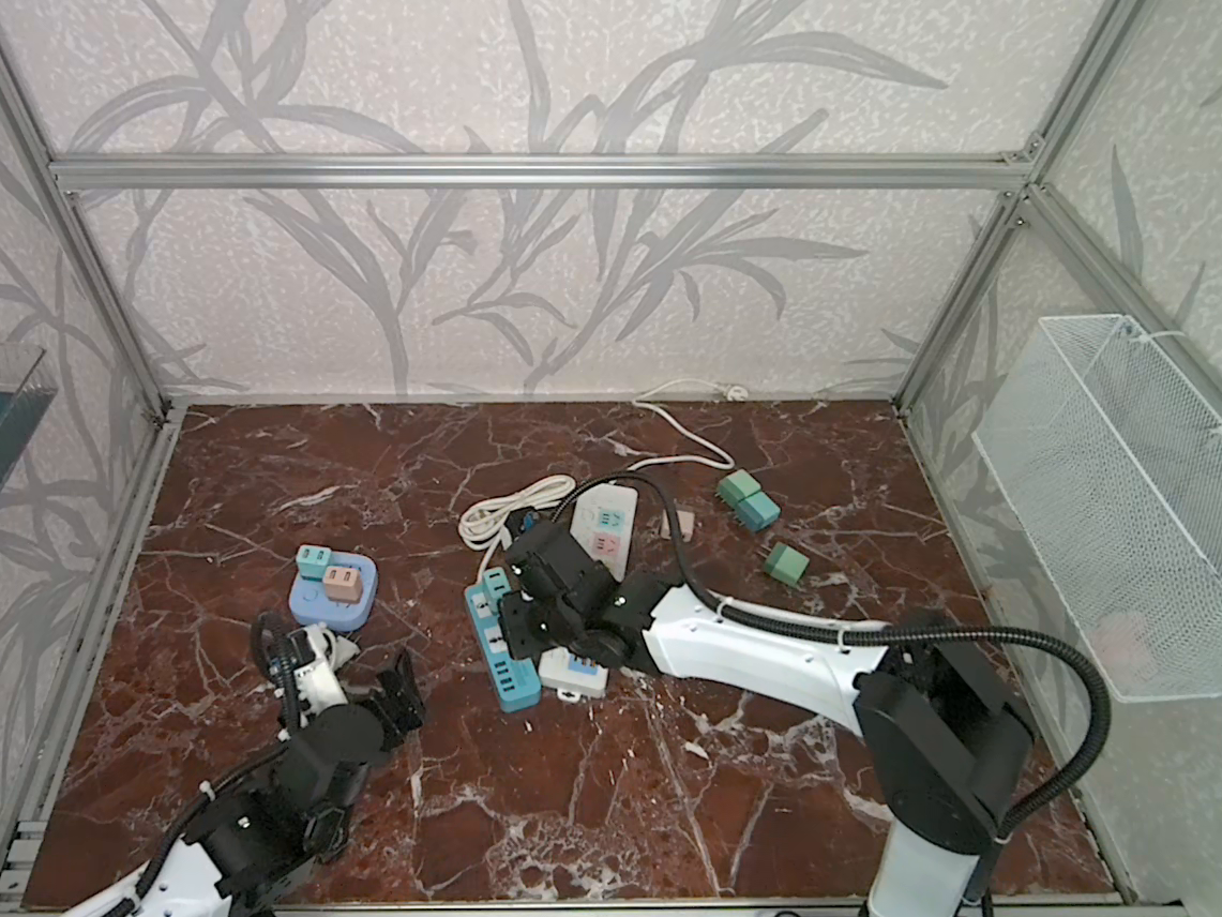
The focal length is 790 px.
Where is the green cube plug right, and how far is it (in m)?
(785, 564), 1.034 m
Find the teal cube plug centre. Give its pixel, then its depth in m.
(313, 561), 0.972 m
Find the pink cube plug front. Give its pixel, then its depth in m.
(343, 585), 0.951 m
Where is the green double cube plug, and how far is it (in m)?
(750, 502), 1.090 m
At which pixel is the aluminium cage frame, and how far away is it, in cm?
(62, 175), 96.4 cm
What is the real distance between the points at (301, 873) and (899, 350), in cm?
110.9
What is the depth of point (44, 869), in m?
0.823
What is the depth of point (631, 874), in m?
0.813
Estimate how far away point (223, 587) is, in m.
1.035
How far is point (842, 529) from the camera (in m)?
1.094
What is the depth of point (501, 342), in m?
1.211
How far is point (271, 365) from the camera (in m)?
1.239
